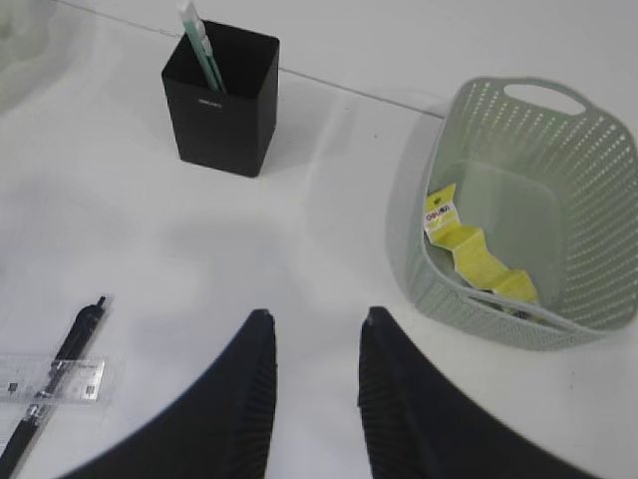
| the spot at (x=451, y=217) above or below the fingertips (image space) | above |
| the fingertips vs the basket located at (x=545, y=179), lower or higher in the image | lower |
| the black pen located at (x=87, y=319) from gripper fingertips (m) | 0.293 |
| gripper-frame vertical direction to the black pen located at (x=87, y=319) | down |
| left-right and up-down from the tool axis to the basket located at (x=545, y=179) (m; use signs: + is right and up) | [0.224, -0.084] |
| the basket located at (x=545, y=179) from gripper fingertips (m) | 0.411 |
